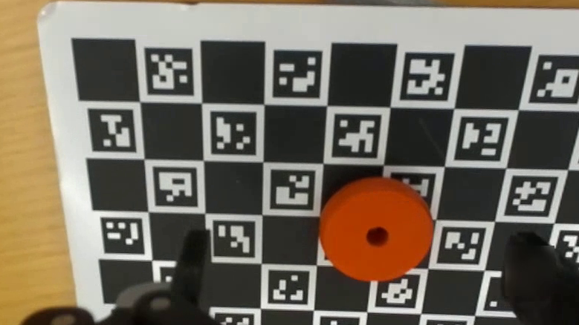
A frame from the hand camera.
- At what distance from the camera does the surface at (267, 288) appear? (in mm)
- About 202 mm.
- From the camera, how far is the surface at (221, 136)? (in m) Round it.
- The depth is 0.18 m.
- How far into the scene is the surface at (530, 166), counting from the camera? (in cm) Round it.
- Somewhere near 18 cm.
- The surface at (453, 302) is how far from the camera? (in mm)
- Looks like 204 mm.
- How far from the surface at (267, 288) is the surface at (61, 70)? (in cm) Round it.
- Straight line: 10 cm.
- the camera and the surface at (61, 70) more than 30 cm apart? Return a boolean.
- false
